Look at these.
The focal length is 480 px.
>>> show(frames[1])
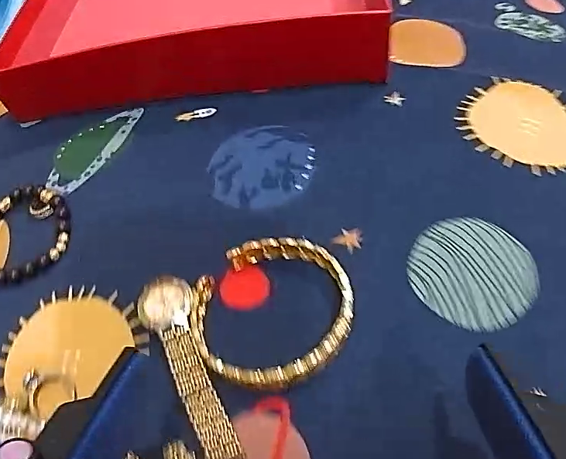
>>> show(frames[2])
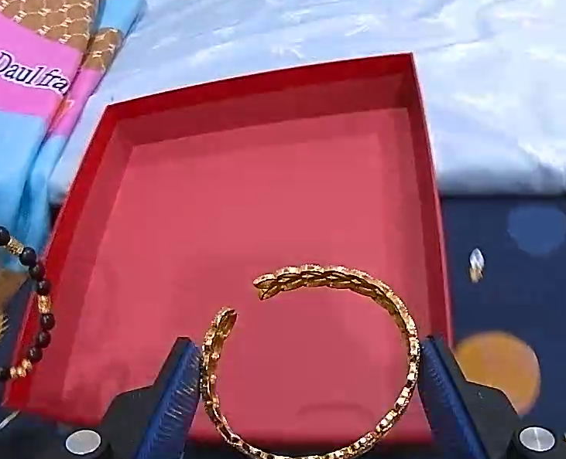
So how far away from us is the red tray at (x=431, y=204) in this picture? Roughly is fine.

246 millimeters

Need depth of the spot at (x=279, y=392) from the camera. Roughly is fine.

243 millimeters

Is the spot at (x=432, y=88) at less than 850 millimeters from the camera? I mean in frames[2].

yes

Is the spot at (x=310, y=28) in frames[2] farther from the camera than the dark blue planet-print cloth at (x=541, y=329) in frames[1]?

yes

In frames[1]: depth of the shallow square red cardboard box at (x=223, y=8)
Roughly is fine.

300 millimeters

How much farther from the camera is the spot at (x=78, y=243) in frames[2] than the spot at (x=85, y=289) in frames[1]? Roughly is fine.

128 millimeters

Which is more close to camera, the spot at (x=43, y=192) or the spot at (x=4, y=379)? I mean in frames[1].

the spot at (x=4, y=379)

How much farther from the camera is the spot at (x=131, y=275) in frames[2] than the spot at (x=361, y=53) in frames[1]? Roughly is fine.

90 millimeters

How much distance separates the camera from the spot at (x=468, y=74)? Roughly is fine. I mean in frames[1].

244 millimeters

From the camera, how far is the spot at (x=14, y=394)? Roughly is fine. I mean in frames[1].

162 millimeters

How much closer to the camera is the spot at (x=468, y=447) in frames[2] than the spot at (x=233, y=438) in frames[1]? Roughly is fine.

73 millimeters

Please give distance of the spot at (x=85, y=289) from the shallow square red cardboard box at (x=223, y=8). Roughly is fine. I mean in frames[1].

211 millimeters

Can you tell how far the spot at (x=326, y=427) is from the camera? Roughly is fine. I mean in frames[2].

223 millimeters

